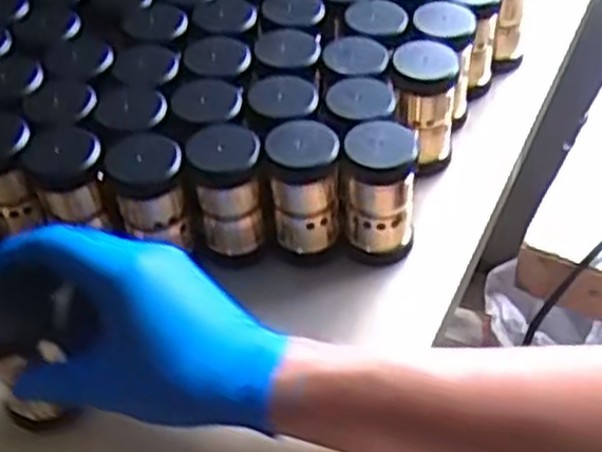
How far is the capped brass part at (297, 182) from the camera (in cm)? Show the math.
Opposite edges: (300, 120), (300, 260)
Actual size ~ 8.6 cm
Size in pixels = 260 - 120 = 140 px
Focal length ~ 840 px
Distance = focal length * actual size / size in pixels = 840 * 8.6 / 140 = 51.6 cm
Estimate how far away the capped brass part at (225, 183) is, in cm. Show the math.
Opposite edges: (221, 124), (229, 259)
Actual size ~ 8.2 cm
Size in pixels = sqrt((229 - 221)**2 + (259 - 124)**2) = 135 px
Distance = focal length * actual size / size in pixels = 840 * 8.2 / 135 = 51.0 cm
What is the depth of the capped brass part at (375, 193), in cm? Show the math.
Opposite edges: (382, 120), (373, 264)
Actual size ~ 8.9 cm
Size in pixels = sqrt((382 - 373)**2 + (264 - 120)**2) = 144 px
Distance = focal length * actual size / size in pixels = 840 * 8.9 / 144 = 51.9 cm
